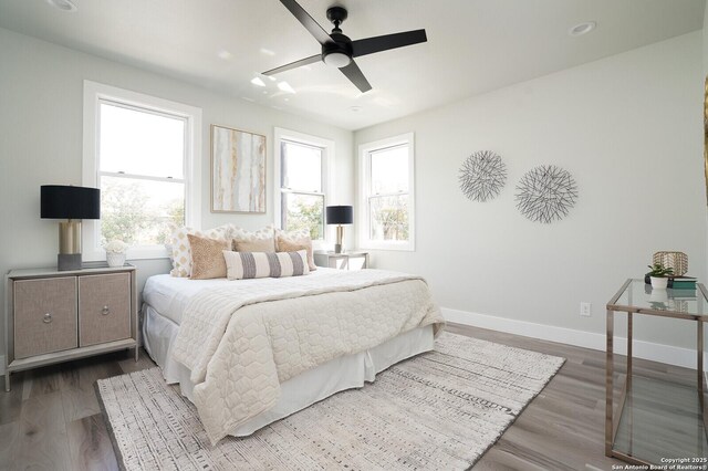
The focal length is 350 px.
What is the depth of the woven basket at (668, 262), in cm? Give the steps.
Edges: (652, 263), (688, 263)
Real size ≈ 23.8 cm
Apparent size = 688 - 652 = 36 px
Distance = focal length × real size / apparent size = 350 × 23.8 / 36 = 231.4 cm
